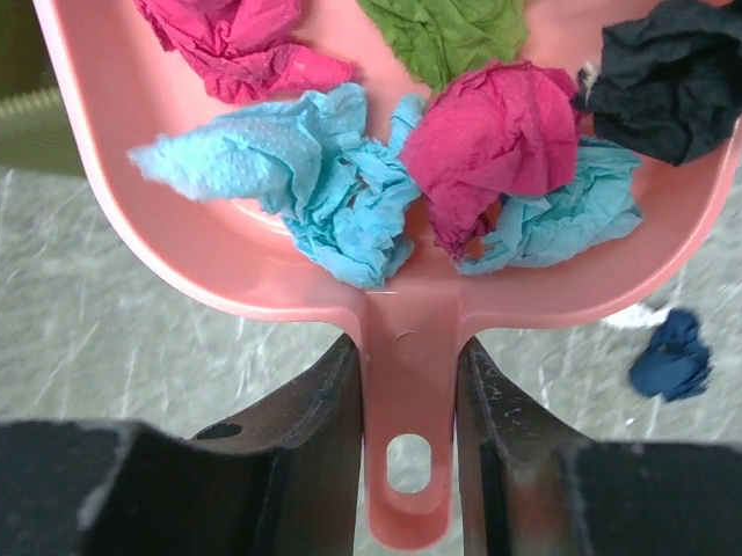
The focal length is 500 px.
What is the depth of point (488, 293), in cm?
12.7
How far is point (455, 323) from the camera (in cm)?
12.7
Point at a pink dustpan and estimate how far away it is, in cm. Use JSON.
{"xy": [215, 246], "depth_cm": 12.8}
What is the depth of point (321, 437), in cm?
8.2
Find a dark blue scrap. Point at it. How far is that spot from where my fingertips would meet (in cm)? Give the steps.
Where the fingertips would meet: pixel (416, 340), depth ≈ 14.9 cm
Dark blue scrap: pixel (671, 370), depth ≈ 50.5 cm
Forward = object depth - fingertip depth = 50.5 - 14.9 = 35.6 cm
Right of the fingertips ≈ 24.4 cm
Down from the fingertips ≈ 7.3 cm
Distance = √(forward² + right² + down²) = √(35.6² + 24.4² + 7.3²) = 43.8 cm
